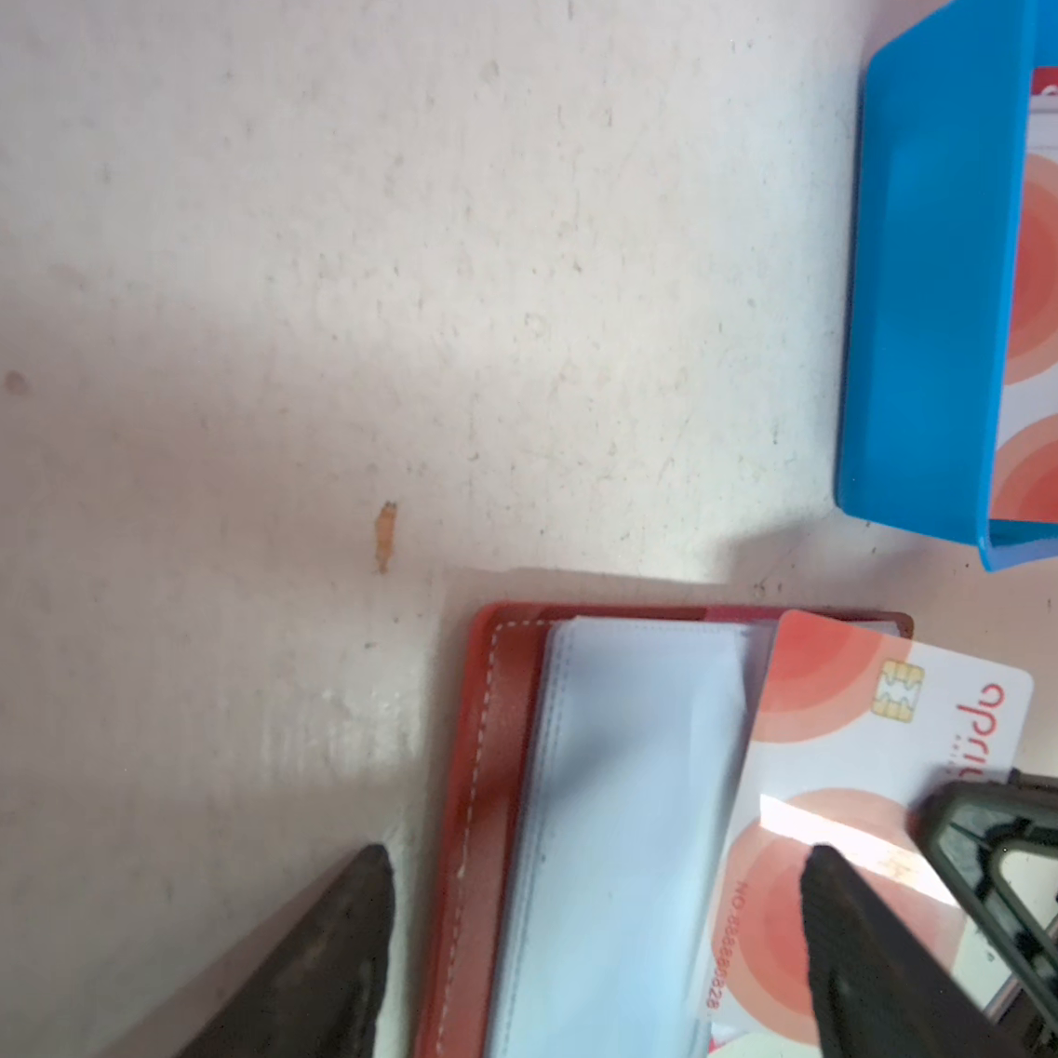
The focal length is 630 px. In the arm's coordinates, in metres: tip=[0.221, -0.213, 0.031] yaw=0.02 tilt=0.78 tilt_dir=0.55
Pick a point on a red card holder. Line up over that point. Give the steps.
Red card holder: pixel (508, 639)
Where the gripper would land: (530, 842)
Error right in the picture: about -0.002 m
Error up in the picture: about 0.033 m
Picture right, in the arm's axes = (cos(yaw), sin(yaw)) = (cos(0.02), sin(0.02)) = (1.000, 0.020)
Picture up, in the arm's axes = (-sin(yaw), cos(yaw)) = (-0.020, 1.000)
Move = error right * picture right + error up * picture up = -0.002 * (1.000, 0.020) + 0.033 * (-0.020, 1.000) = (-0.003, 0.033) m
Goal = tip + move = (0.221, -0.213) + (-0.003, 0.033) = (0.218, -0.180) m
Distance to move = sqrt((-0.003)^2 + 0.033^2) = 0.033 m
Lined up already (within 0.02 m)? 0.033 >= 0.02, so no
